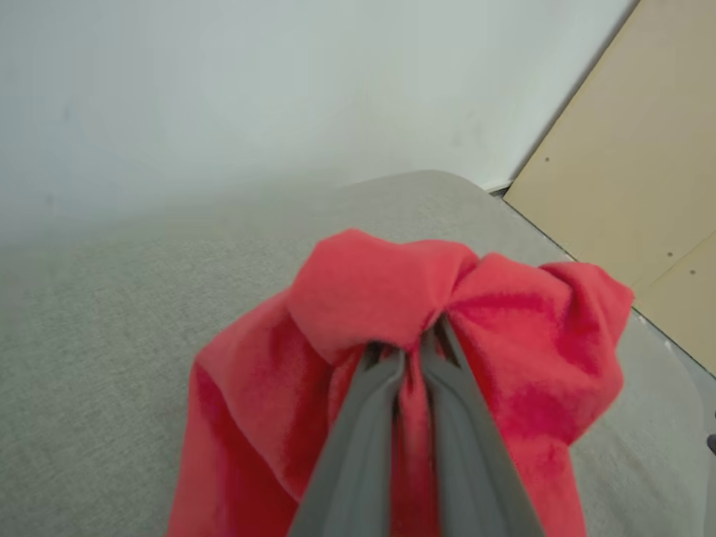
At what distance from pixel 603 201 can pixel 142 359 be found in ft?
4.343

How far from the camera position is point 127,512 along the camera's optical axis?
0.501 feet

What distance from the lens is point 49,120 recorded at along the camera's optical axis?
329 mm

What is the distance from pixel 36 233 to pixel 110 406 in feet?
1.045

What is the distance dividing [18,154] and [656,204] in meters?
1.391

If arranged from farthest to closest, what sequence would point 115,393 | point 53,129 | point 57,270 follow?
point 53,129
point 57,270
point 115,393

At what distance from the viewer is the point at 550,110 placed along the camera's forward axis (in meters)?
1.048

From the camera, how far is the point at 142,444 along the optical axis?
0.563 feet

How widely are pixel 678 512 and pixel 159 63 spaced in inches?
23.22

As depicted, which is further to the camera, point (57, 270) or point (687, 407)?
point (687, 407)

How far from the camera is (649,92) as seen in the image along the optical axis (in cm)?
91.9

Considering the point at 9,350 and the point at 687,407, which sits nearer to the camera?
the point at 9,350

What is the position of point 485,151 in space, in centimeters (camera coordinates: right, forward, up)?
(35.2, 97.6, 32.6)

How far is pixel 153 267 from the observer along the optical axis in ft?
0.818

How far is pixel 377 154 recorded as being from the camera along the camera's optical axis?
675mm

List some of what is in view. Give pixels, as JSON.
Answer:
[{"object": "garment", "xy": [523, 335]}]

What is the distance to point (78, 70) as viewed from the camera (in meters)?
0.316

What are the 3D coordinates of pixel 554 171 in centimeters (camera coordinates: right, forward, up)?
(68.3, 119.4, 33.8)
